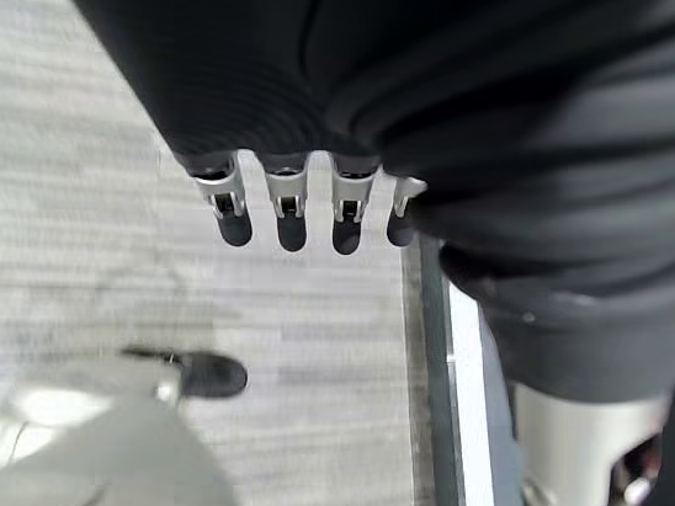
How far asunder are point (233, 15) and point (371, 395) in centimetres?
65.6

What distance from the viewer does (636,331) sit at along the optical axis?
5.6 cm

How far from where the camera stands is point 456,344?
55.4 cm

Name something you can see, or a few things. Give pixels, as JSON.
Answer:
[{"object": "grey floor", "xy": [60, 158]}]

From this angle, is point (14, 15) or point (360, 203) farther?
point (14, 15)

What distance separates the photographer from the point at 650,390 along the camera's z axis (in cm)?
6.1

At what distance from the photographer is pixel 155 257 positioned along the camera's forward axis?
0.592 m

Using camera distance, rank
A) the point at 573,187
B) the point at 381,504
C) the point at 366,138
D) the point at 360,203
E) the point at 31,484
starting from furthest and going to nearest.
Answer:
the point at 381,504 > the point at 31,484 > the point at 360,203 > the point at 366,138 > the point at 573,187

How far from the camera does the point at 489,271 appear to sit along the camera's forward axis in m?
0.064

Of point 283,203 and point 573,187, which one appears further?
point 283,203

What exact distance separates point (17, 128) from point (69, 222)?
154 millimetres

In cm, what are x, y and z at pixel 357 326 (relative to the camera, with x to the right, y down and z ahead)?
(3.7, 13.0, 66.3)

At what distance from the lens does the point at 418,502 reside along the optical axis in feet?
2.079

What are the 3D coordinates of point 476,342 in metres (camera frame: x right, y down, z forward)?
(0.209, 0.135, 0.564)

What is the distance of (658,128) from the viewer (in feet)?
0.152

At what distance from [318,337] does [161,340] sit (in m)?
0.242

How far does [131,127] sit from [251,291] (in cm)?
31.4

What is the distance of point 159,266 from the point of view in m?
0.591
